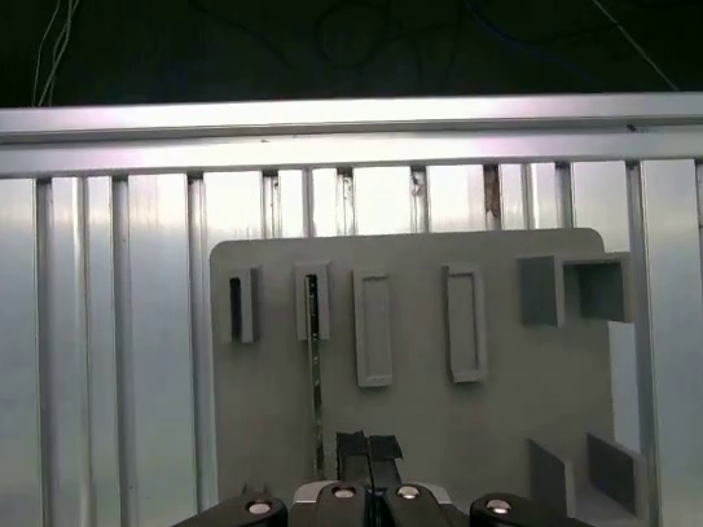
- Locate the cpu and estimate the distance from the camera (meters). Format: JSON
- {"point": null, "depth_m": null}
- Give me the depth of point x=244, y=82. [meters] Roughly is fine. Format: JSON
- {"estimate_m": 1.09}
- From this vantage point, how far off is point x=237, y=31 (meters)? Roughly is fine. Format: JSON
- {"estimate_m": 1.09}
